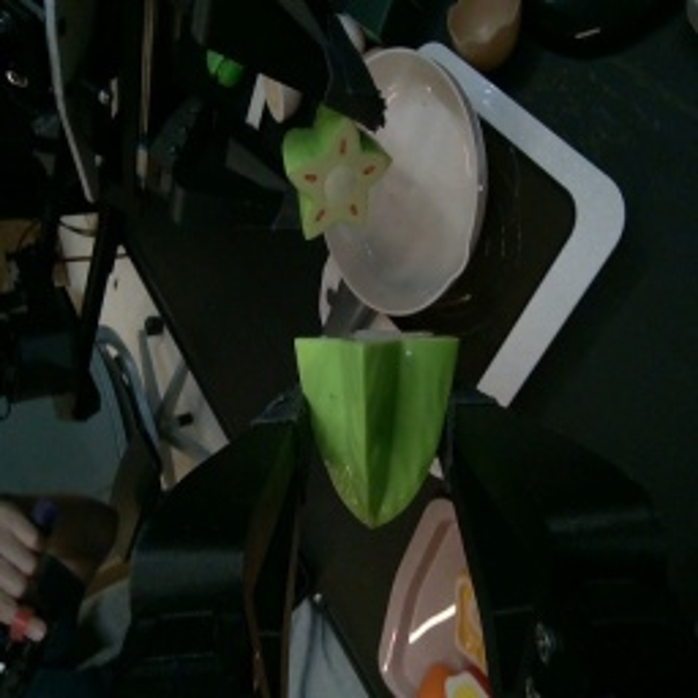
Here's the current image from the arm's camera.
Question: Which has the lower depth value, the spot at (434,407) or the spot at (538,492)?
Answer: the spot at (538,492)

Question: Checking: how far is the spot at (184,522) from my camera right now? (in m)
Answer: around 0.076 metres

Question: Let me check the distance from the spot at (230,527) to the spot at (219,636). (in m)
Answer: around 0.013 metres

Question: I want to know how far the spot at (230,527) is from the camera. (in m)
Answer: around 0.074 metres

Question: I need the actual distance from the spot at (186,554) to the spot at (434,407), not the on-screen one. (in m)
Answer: around 0.066 metres

